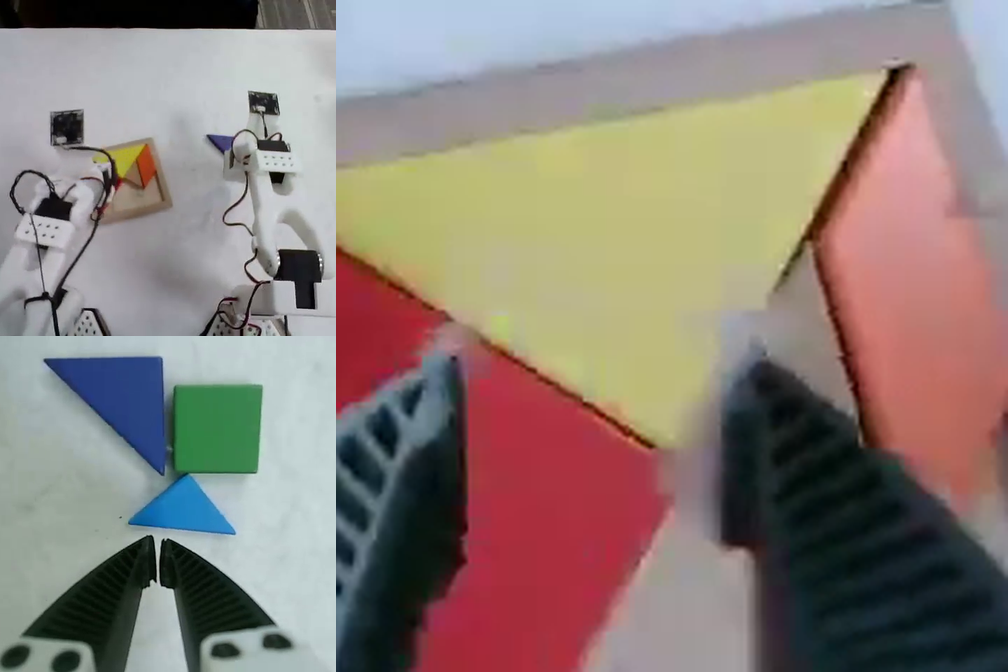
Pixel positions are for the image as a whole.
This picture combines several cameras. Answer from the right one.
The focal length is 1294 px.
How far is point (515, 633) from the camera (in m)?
0.16
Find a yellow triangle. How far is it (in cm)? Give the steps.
Position in the image: (595, 217)
Opposite edges: (568, 125), (622, 422)
Span in pixels = √((622 - 568)² + (422 - 125)²) = 302 px
Physical span ≈ 4.1 cm
Distance from the camera = focal length · physical span / span in pixels = 1294 · 4.1 / 302 = 17.6 cm
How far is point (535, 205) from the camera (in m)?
0.18
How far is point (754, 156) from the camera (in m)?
0.18
